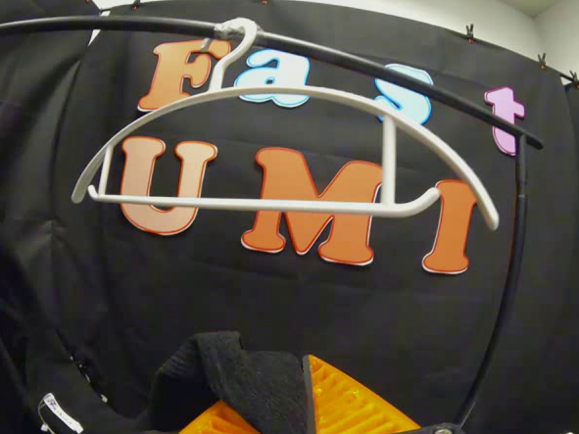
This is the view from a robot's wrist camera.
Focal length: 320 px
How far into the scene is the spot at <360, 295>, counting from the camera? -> 87.3 centimeters
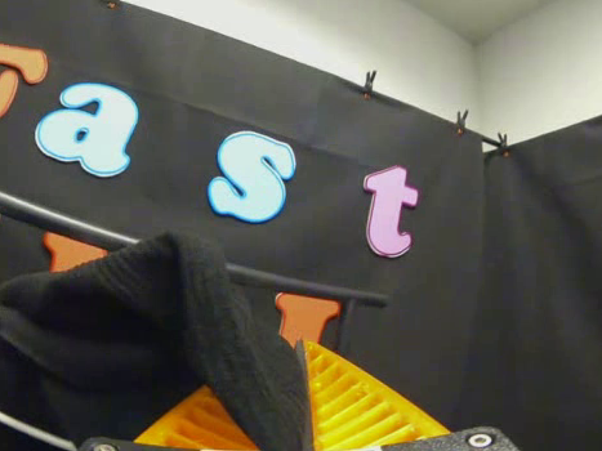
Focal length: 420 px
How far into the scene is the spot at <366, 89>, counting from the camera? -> 128.5 centimeters
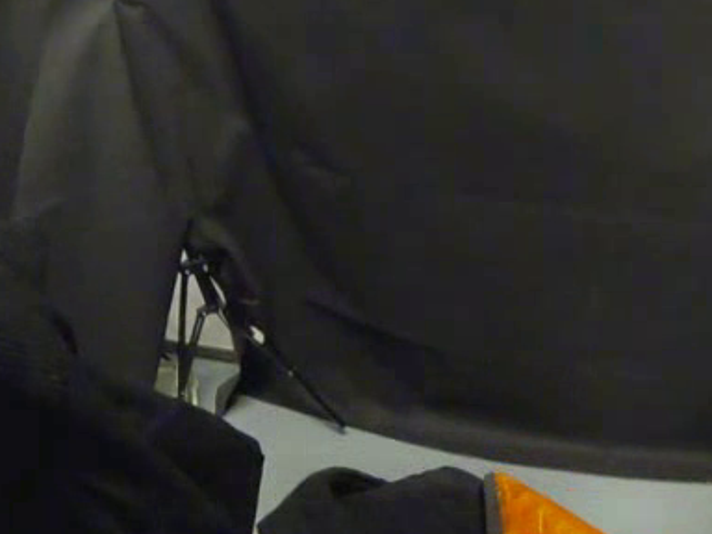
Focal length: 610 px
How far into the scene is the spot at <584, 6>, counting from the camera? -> 67.2 centimeters
